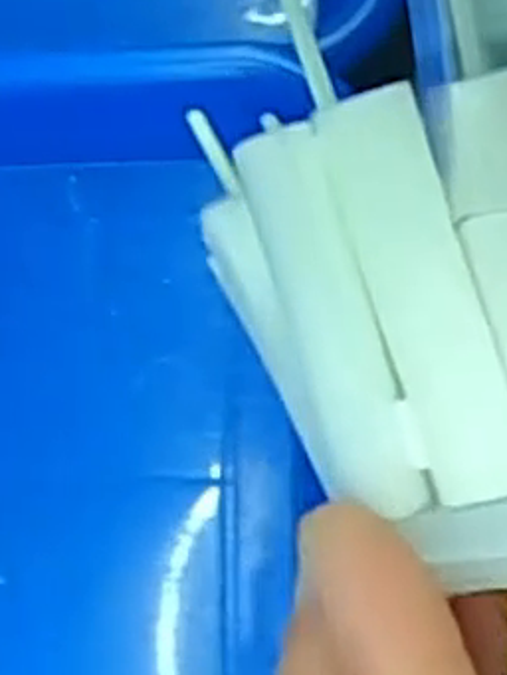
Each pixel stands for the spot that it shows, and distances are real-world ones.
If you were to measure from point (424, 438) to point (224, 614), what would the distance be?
14.1cm

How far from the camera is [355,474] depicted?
0.149 meters

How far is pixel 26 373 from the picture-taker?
29.1cm

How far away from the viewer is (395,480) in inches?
5.82

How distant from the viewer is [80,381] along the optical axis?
0.955ft

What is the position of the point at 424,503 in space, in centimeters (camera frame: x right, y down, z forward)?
(1.9, 1.8, 14.7)

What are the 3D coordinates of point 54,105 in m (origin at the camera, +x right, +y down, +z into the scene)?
(-0.046, -0.053, 0.289)

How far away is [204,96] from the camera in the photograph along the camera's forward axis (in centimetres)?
28.9

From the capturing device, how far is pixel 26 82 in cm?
28.9

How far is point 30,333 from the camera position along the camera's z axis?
0.291 meters

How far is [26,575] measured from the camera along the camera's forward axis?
0.922 feet

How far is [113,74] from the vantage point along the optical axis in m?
0.288

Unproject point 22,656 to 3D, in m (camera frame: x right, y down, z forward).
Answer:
(-0.048, 0.065, 0.277)
